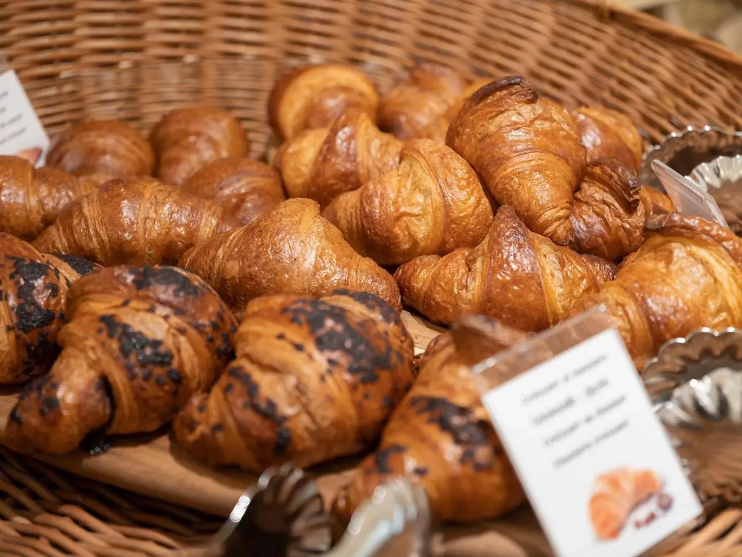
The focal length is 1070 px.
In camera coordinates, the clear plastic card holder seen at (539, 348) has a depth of 49 centimeters.
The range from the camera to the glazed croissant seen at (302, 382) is 51 centimeters.
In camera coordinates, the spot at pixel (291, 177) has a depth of 75 centimeters.
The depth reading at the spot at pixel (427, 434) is 50 centimeters.
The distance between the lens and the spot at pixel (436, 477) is 49 centimeters.
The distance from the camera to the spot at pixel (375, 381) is 53 centimeters.
